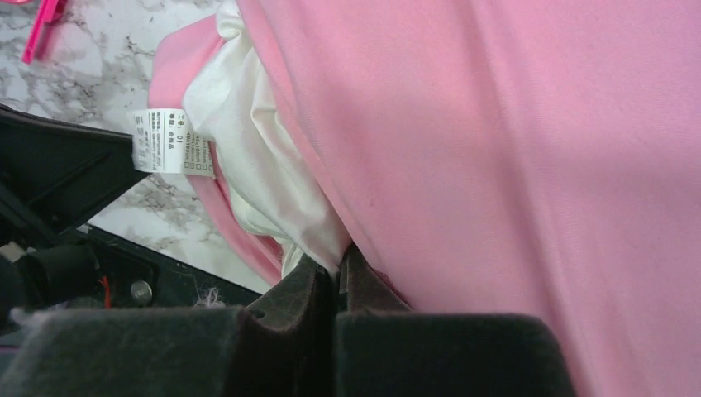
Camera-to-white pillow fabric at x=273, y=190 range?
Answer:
roughly 11.6 centimeters
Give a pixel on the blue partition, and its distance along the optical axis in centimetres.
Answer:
blue partition not visible
